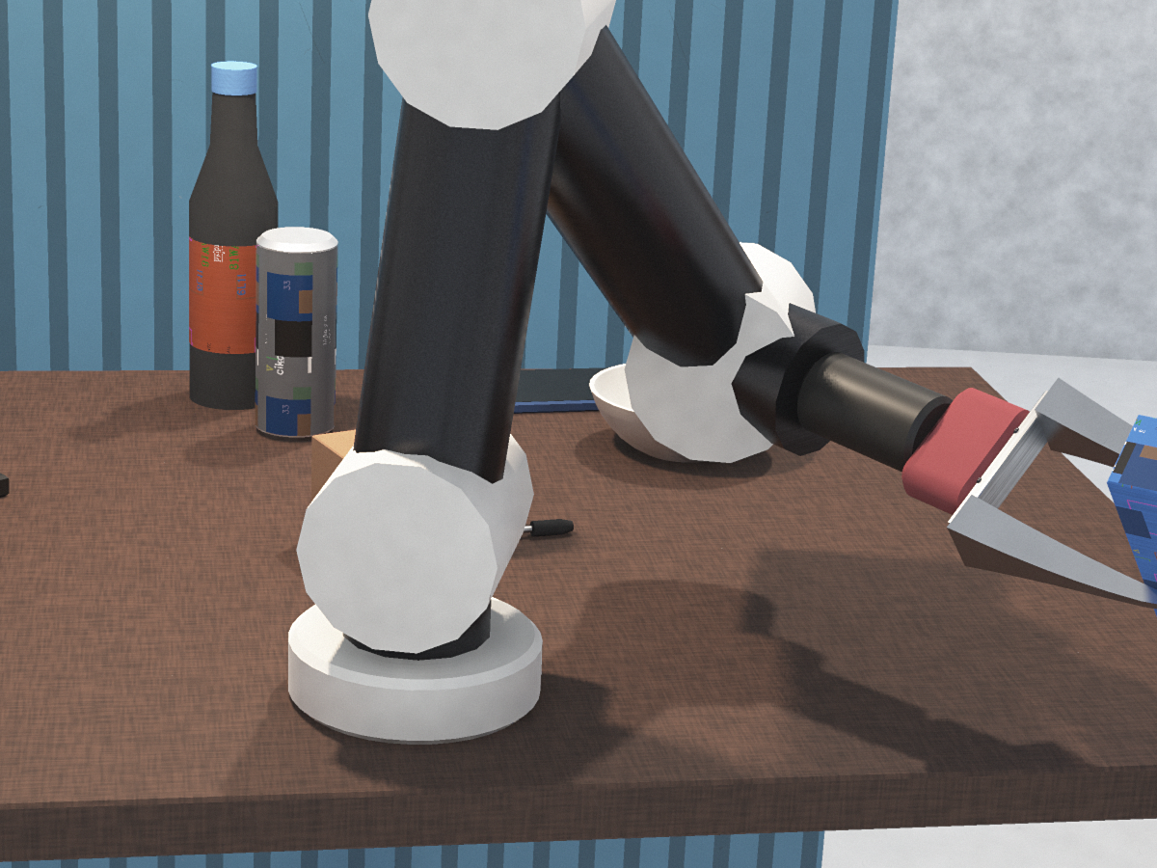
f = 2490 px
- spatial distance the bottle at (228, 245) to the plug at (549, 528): 0.3 metres.
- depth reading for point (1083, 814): 1.2 metres.
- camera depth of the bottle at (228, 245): 1.7 metres.
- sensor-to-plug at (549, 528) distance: 1.5 metres.
